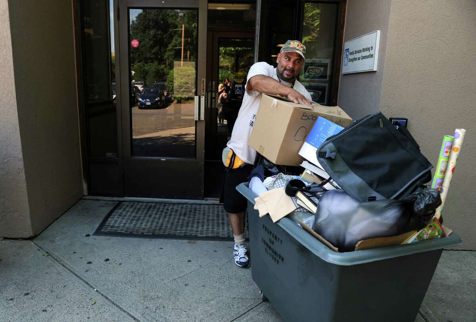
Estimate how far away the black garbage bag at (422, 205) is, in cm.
141.2
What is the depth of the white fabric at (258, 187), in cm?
228.1
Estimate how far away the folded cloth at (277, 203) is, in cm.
191.0
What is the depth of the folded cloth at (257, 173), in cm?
245.1
